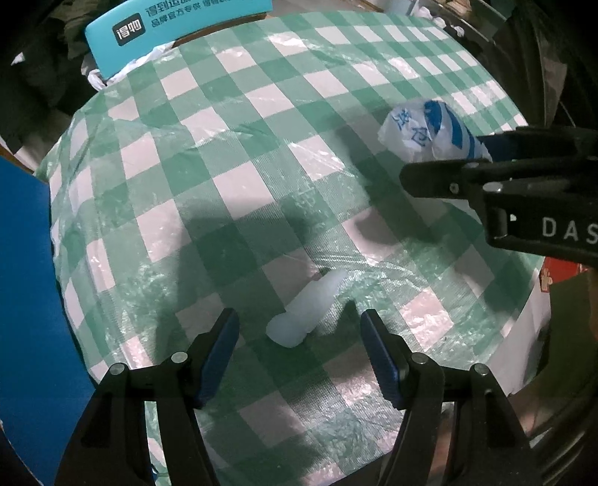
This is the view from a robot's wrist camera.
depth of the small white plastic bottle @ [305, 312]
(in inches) 4.8 inches
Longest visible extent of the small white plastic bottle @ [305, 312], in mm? 60 millimetres
